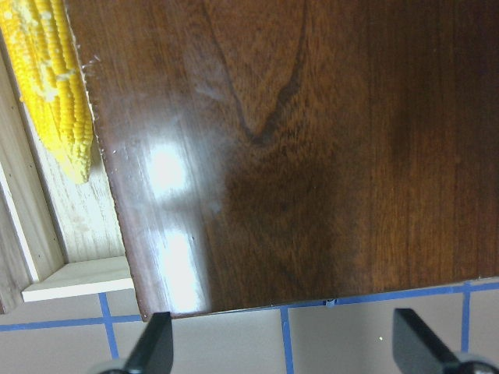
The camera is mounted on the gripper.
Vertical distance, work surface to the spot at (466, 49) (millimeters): 0
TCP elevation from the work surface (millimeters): 85
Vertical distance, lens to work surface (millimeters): 228
